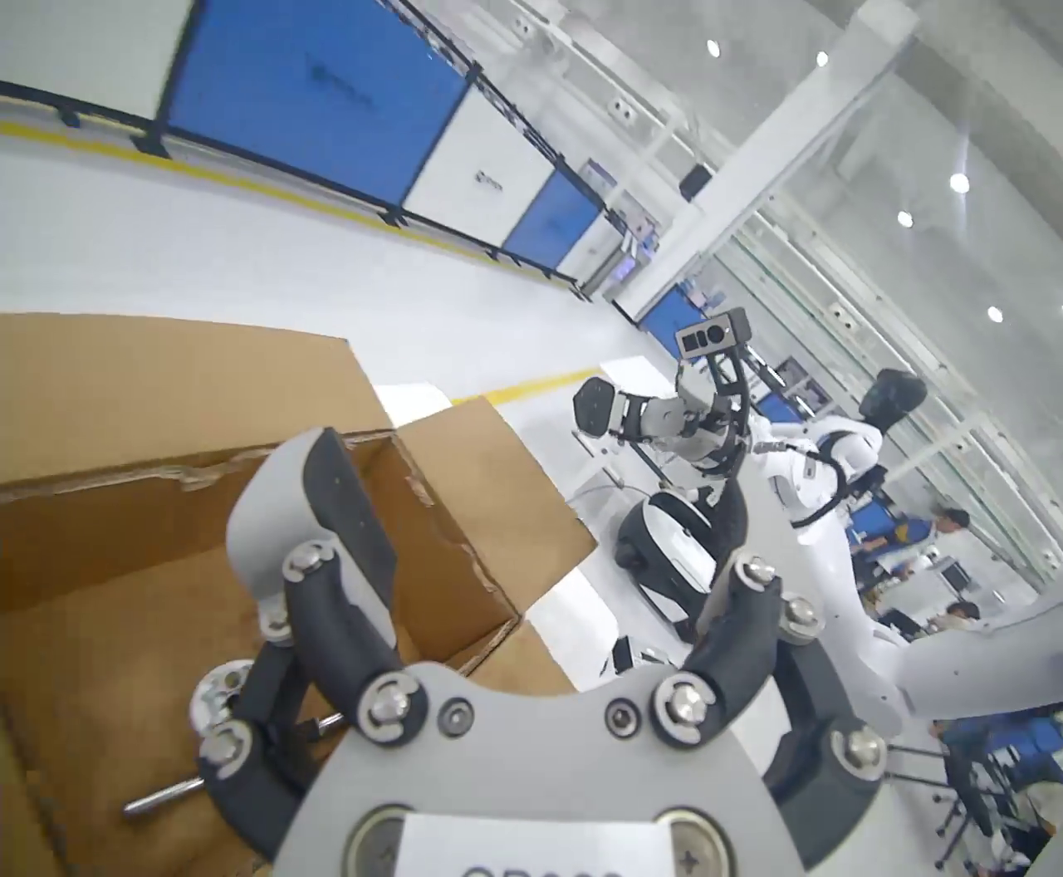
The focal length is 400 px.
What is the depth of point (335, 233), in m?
2.196
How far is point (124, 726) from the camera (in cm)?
25.7
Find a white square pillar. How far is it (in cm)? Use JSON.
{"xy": [748, 167], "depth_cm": 557.5}
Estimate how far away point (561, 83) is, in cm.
574.1
